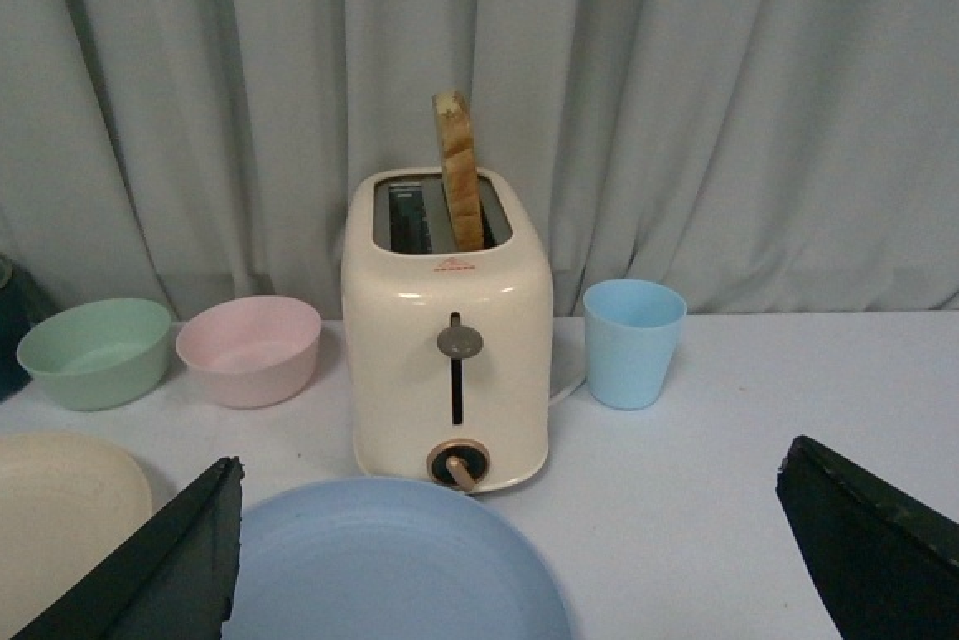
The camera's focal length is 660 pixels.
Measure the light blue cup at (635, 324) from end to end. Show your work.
True size ~ 10.3 cm
Opposite edges: (635, 279), (635, 408)
Size in pixels = 408 - 279 = 129 px
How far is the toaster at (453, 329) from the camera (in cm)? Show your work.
True size ~ 12.0 cm
Opposite edges: (345, 329), (550, 329)
Size in pixels = 550 - 345 = 205 px
Distance from the camera = focal length * true size / size in pixels = 660 * 12.0 / 205 = 38.6 cm
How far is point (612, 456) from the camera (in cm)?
47.0
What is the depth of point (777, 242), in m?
0.579
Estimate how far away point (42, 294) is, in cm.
61.1
